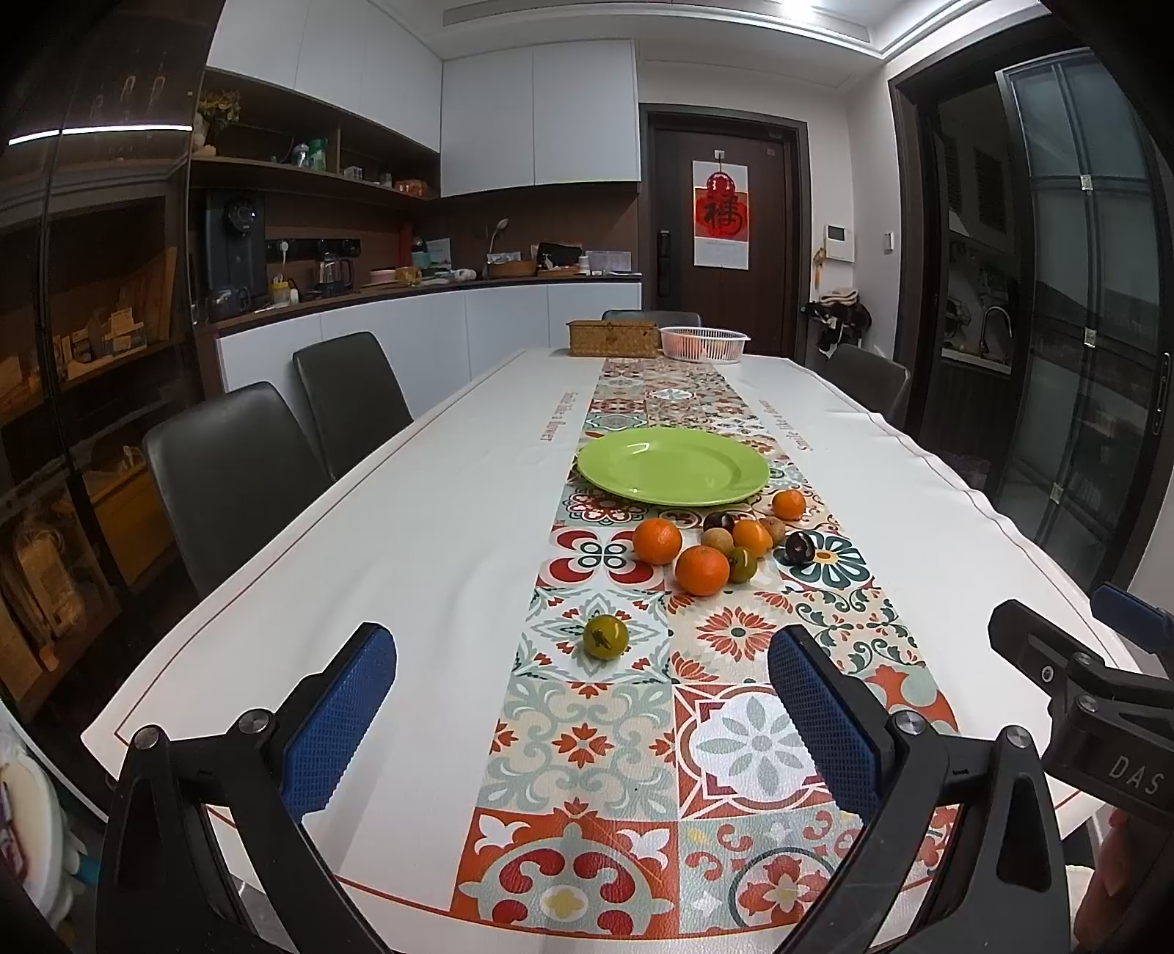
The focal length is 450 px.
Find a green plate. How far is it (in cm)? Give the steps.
Location: (650, 465)
Edge pixels: (577, 461), (768, 472)
Span in pixels = √((768 - 577)² + (472 - 461)²) = 191 px
Real span ≈ 21.9 cm
Depth = focal length · real span / span in pixels = 450 · 21.9 / 191 = 51.6 cm
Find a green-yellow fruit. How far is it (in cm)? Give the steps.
Location: (605, 637)
Edge pixels: (582, 637), (628, 637)
Span in pixels = 628 - 582 = 46 px
Real span ≈ 2.8 cm
Depth = focal length · real span / span in pixels = 450 · 2.8 / 46 = 27.4 cm
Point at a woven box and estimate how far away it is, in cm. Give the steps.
Location: (593, 339)
Edge pixels: (570, 338), (658, 338)
Span in pixels = 658 - 570 = 88 px
Real span ≈ 25.4 cm
Depth = focal length · real span / span in pixels = 450 · 25.4 / 88 = 129.9 cm
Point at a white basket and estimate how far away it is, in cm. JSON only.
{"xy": [719, 346], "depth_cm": 118.9}
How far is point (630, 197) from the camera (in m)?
2.047
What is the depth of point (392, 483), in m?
0.523
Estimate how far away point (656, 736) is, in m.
0.222
